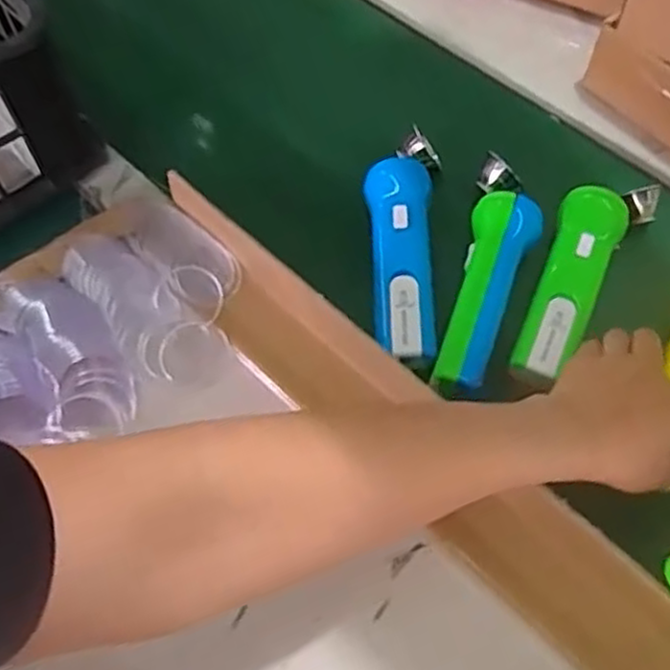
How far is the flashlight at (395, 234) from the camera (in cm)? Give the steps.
Edges: (413, 130), (410, 366)
Actual size: about 17.5 cm
Size in the image = sqrt((413 - 410)^2 + (366 - 130)^2) = 236 px
Focal length: about 730 px
Distance from the camera = focal length * actual size / size in the image = 730 * 17.5 / 236 = 54.1 cm
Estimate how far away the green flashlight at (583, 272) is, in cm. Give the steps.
Edges: (645, 185), (530, 383)
Actual size: about 16.7 cm
Size in the image = sqrt((645 - 530)^2 + (383 - 185)^2) = 229 px
Distance from the camera = focal length * actual size / size in the image = 730 * 16.7 / 229 = 53.2 cm
